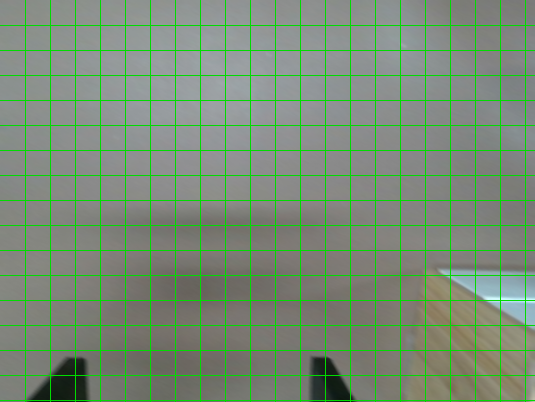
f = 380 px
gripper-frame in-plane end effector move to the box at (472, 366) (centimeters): right: 30.0; down: 13.0
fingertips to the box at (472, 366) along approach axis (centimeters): 26.6
